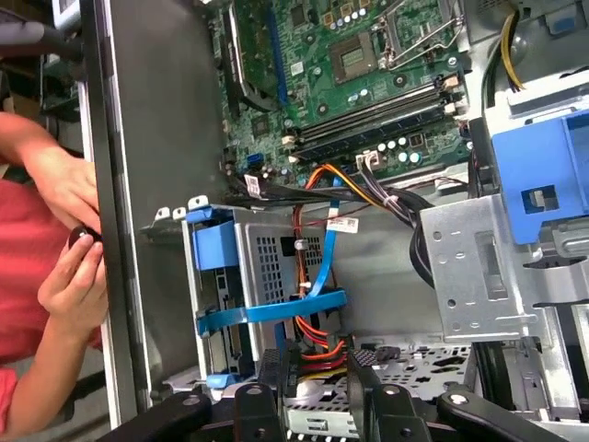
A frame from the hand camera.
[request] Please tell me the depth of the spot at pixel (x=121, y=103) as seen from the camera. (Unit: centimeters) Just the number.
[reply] 27.0
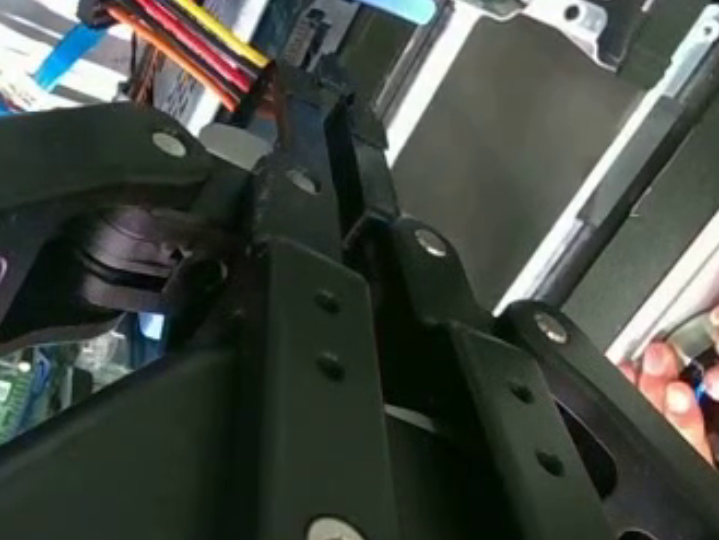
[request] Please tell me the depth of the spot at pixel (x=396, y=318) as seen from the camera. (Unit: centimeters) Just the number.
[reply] 12.1
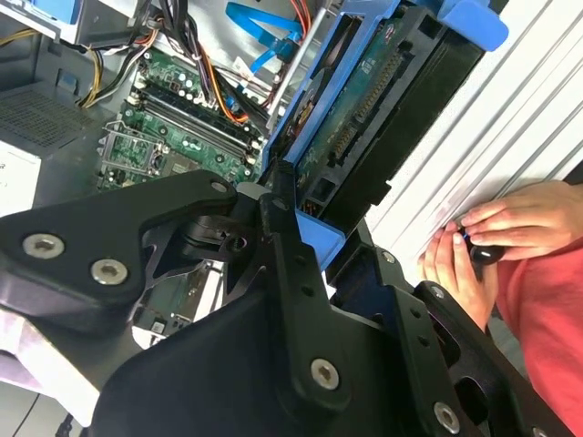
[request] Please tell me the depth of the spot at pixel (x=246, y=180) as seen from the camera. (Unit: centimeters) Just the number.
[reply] 46.9
